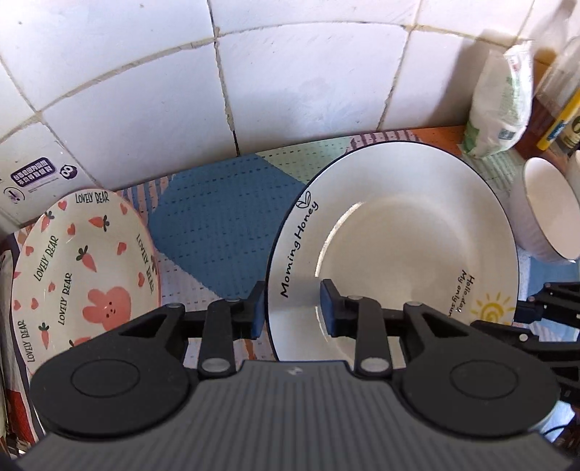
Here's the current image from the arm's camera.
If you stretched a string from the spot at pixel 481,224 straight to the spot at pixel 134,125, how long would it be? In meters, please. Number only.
0.280

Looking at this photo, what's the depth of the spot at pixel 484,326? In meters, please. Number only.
0.152

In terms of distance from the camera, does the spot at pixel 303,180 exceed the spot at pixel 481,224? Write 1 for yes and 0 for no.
1

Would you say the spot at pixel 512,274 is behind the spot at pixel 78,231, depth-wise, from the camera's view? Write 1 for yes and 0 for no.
0

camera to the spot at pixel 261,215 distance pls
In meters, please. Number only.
0.224

